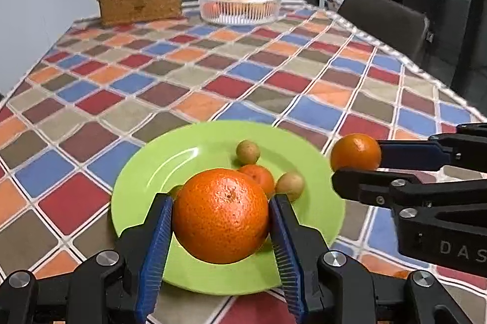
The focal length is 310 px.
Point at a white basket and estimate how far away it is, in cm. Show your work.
Position in the image: (258, 10)
Opposite edges: (199, 5), (280, 5)
Size in pixels = 280 - 199 = 81 px
Actual size ≈ 23.2 cm
Distance = focal length * actual size / size in pixels = 310 * 23.2 / 81 = 88.8 cm
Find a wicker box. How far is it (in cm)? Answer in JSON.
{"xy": [156, 1], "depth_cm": 84.8}
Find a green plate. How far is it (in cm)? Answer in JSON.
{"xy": [170, 160], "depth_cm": 32.6}
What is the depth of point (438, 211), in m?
0.09
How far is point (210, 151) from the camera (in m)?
0.34
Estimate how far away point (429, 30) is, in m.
1.42
